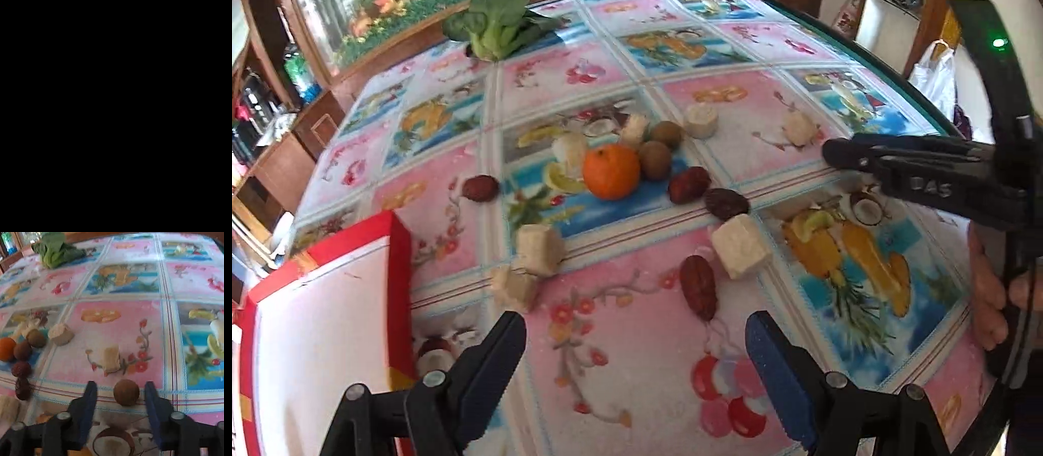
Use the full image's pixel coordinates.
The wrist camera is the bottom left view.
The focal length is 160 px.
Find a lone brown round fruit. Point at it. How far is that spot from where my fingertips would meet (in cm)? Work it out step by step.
Where the fingertips would meet: at (122, 388), depth ≈ 12.9 cm
Lone brown round fruit: at (126, 392), depth ≈ 12.0 cm
Ahead = object depth - fingertip depth = 12.0 - 12.9 = -0.9 cm
Right of the fingertips ≈ 0.4 cm
Down from the fingertips ≈ 0.1 cm
Total distance = sqrt(ahead^2 + right^2 + down^2) = sqrt((-0.9)^2 + 0.4^2 + 0.1^2) = 1.0 cm
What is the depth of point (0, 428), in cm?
11.8
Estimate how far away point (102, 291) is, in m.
0.243
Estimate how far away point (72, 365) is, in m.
0.162
